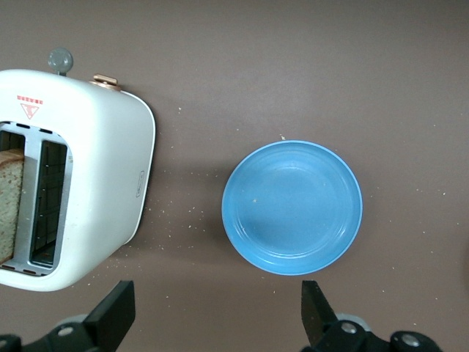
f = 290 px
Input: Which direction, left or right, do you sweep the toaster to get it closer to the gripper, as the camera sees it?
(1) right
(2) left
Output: (1)
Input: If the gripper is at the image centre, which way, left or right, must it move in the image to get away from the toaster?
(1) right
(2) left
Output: (1)
